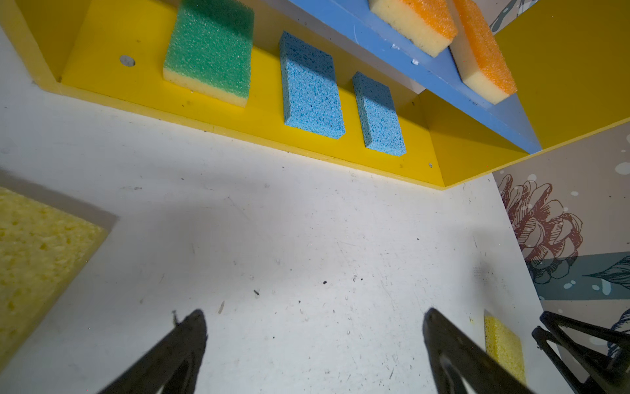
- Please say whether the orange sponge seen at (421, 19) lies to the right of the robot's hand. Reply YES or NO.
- YES.
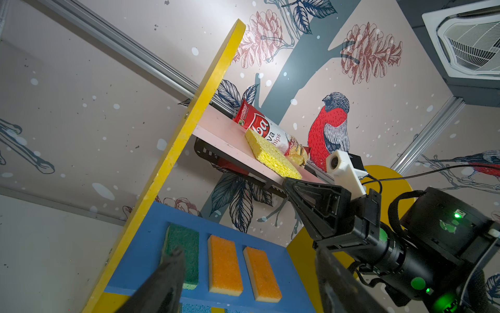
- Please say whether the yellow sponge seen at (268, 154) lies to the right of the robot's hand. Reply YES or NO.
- YES.
